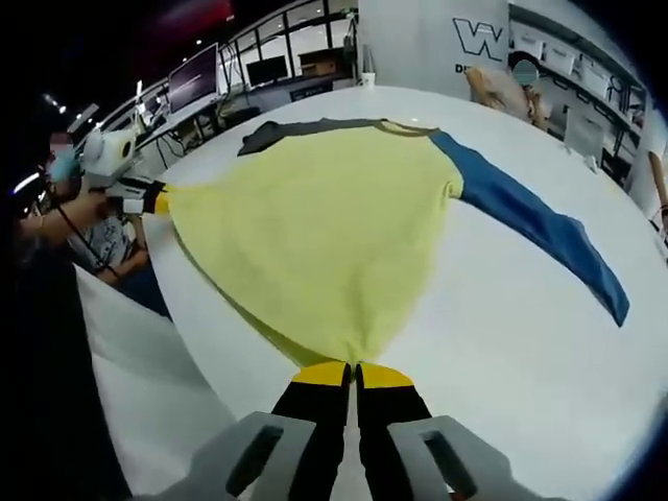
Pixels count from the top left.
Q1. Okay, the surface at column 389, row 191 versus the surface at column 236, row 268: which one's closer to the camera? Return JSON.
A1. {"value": "surface at column 236, row 268"}

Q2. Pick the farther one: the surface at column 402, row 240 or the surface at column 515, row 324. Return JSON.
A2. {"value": "surface at column 402, row 240"}

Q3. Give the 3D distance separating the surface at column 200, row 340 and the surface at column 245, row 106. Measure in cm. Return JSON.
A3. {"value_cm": 308.2}

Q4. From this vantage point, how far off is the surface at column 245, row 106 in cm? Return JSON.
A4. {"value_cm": 212.7}

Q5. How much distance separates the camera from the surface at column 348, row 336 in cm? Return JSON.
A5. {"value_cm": 13.5}

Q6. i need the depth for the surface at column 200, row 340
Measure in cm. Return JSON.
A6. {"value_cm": 14.8}

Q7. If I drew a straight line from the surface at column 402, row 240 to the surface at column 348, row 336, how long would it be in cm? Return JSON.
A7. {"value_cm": 9.8}

